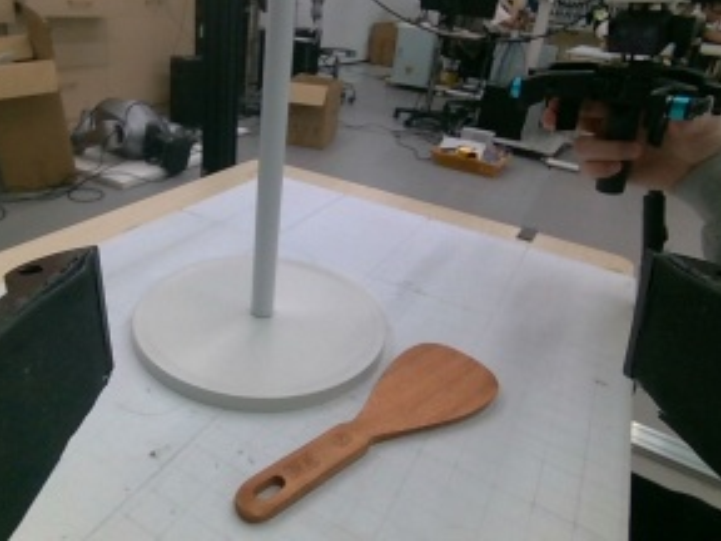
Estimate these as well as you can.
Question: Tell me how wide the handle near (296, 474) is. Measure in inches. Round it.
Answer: 1

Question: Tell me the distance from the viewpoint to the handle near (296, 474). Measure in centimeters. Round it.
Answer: 32

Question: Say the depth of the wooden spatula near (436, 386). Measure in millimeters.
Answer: 403

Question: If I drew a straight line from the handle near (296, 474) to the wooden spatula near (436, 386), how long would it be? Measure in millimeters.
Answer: 136

